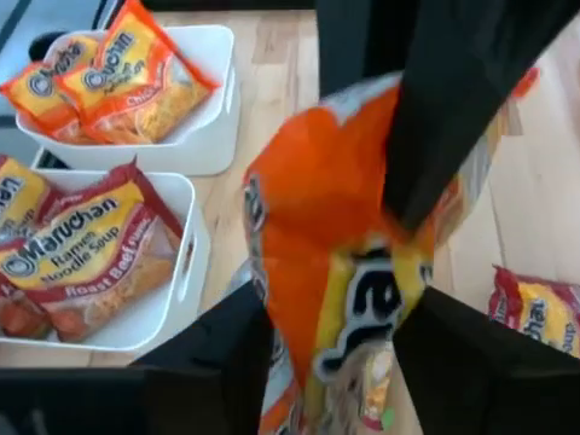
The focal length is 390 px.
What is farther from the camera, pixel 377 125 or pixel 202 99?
pixel 202 99

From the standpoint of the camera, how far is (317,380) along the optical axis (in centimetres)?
8.1

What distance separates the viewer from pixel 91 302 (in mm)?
307

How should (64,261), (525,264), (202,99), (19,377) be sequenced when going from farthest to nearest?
(202,99) → (525,264) → (64,261) → (19,377)

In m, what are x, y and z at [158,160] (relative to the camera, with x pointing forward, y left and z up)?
(0.381, 0.127, 0.056)

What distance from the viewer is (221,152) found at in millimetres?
394

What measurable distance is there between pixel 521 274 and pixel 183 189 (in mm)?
280

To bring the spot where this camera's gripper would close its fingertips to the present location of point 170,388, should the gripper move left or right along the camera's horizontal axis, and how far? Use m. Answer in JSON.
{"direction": "left", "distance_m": 0.023}

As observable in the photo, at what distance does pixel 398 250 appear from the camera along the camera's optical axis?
7.4cm

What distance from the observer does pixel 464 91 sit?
2.48 inches

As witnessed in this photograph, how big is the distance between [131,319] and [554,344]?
0.335 m

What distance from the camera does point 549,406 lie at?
4.7 cm

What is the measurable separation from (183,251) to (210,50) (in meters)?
0.245

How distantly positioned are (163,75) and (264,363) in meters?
0.387

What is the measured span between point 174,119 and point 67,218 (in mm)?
174

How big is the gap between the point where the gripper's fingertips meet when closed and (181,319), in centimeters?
22.2

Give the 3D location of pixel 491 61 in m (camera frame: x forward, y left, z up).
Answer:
(0.062, -0.032, 0.025)

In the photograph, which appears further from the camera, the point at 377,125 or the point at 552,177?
the point at 552,177

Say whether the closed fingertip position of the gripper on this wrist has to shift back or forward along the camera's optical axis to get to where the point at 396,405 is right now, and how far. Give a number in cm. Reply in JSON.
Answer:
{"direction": "forward", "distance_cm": 18.5}

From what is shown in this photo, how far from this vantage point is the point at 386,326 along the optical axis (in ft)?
0.256

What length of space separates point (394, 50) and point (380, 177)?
0.089ft

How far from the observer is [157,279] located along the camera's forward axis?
0.333 metres

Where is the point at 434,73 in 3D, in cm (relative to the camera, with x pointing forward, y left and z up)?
(6.5, -2.4, 2.4)

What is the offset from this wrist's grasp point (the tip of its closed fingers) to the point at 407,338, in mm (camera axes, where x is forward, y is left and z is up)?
(-22, -16, -7)

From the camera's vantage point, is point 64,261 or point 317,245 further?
point 64,261

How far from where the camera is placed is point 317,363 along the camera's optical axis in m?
0.079

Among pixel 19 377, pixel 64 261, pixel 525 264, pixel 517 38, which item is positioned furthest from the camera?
pixel 525 264
